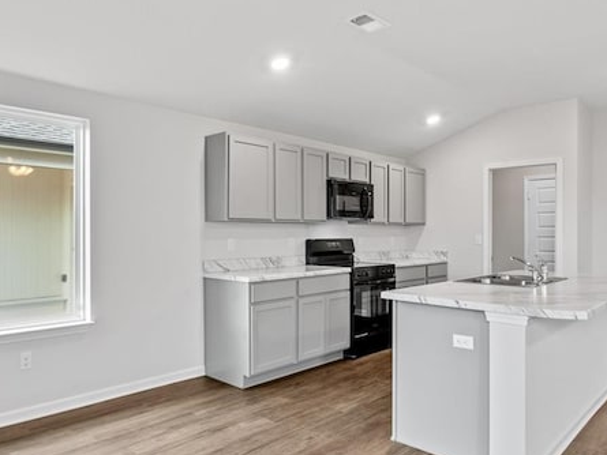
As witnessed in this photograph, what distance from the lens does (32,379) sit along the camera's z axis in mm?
3314

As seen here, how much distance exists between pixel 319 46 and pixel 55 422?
314cm

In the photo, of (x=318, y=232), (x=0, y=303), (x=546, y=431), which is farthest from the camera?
(x=318, y=232)

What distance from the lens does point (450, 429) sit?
2.70m

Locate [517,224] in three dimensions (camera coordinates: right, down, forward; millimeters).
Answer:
(3013, -49, 6922)

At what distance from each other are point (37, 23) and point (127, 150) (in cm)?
123

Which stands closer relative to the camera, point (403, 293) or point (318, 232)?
point (403, 293)

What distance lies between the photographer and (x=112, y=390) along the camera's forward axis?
3.72 metres

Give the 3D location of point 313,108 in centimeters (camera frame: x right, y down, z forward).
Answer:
(9, -112, 460)

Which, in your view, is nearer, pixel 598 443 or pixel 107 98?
pixel 598 443

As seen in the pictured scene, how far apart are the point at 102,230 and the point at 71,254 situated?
277 millimetres

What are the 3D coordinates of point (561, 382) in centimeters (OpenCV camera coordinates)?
(147, 88, 281)

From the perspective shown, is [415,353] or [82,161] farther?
[82,161]

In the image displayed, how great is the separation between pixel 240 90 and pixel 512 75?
240cm

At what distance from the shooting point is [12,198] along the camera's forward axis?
3386 mm

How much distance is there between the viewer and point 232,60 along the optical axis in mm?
3539

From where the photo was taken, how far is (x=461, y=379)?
2.65 meters

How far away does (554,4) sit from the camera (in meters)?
3.00

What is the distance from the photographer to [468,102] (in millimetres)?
5200

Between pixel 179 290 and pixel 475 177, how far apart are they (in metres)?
3.75

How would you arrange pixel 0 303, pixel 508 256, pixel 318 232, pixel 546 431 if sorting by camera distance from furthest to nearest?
pixel 508 256
pixel 318 232
pixel 0 303
pixel 546 431

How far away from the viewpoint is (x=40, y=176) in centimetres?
351

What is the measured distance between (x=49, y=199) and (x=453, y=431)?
309 centimetres
